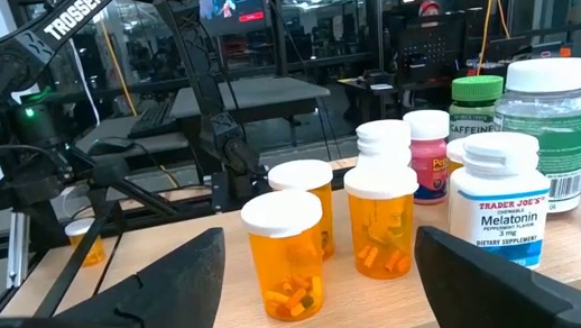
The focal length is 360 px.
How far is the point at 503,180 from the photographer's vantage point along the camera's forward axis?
0.205 metres

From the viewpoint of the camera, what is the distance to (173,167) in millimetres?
1020

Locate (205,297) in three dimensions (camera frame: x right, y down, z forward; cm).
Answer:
(-2.0, 3.2, 8.5)

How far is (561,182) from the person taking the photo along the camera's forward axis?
10.31 inches

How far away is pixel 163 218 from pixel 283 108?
0.516 metres

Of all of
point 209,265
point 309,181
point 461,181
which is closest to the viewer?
point 209,265

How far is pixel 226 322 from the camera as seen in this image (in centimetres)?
21.5

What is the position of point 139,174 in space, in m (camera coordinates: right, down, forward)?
(-0.419, 0.030, 1.008)

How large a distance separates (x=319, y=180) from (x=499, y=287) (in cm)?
17.9

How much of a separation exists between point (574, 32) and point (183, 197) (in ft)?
14.371

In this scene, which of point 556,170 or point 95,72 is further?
point 95,72

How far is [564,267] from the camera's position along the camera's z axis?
22.3 cm

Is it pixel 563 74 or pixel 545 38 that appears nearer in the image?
pixel 563 74

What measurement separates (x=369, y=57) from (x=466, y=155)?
11.611ft

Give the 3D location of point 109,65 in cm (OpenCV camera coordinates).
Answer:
(-160.5, -86.7, 324.2)

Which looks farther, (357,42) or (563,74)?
(357,42)

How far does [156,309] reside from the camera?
0.062 m

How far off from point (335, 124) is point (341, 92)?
0.299 m

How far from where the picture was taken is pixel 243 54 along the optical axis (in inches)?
116.38

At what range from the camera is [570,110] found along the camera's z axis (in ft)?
0.818

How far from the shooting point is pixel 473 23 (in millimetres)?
2333

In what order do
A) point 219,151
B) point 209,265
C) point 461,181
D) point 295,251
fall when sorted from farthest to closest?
point 219,151 → point 461,181 → point 295,251 → point 209,265
